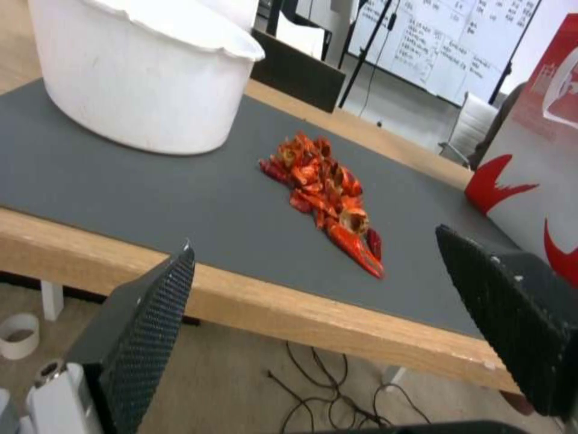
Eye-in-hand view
(1) How far does the camera sit from the point at (513, 224)? [cm] Round it.
Solution: ~54cm
(2) From where the camera sits, does the point at (87, 140) lie nearer than the point at (462, 155)? (Y/N)
Solution: Y
(3) Distance of the point at (16, 167) from the lens? [cm] Round it.
Solution: ~20cm
(4) Does the camera see the point at (248, 181) from a shorter distance than the point at (555, 184)? (Y/N)
Solution: Y
(5) distance from camera to the point at (244, 187)? [cm] Round it.
Solution: ~31cm
